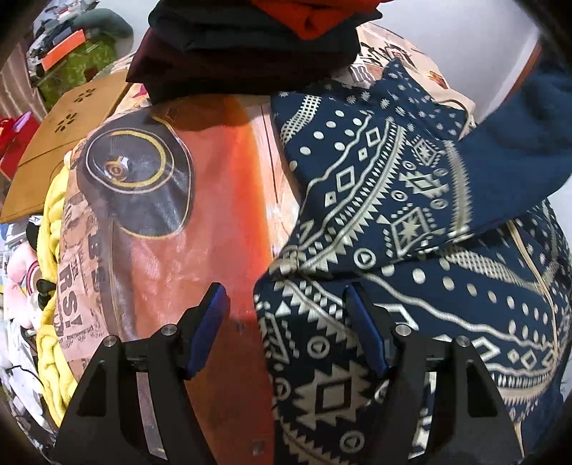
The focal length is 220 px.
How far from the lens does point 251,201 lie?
16.0 cm

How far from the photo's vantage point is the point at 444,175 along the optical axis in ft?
0.529

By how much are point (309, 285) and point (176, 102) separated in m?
0.238

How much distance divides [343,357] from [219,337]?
74 mm

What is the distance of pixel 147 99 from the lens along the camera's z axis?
23.7cm

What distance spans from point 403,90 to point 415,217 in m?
0.181

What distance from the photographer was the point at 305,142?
0.154 meters

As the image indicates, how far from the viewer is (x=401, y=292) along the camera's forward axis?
10.6cm

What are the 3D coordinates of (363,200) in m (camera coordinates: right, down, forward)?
(0.049, -0.020, 0.136)

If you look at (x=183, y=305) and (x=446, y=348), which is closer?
(x=446, y=348)

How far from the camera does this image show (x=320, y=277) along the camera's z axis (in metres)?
0.119

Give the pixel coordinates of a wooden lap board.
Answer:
[68, 132]

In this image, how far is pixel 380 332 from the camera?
72 mm

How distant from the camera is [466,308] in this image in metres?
0.087

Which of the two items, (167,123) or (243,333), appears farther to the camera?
(167,123)

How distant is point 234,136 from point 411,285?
0.624 feet

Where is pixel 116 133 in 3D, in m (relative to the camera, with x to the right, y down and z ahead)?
(-0.167, -0.095, 0.149)

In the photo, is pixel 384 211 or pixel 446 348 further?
pixel 384 211
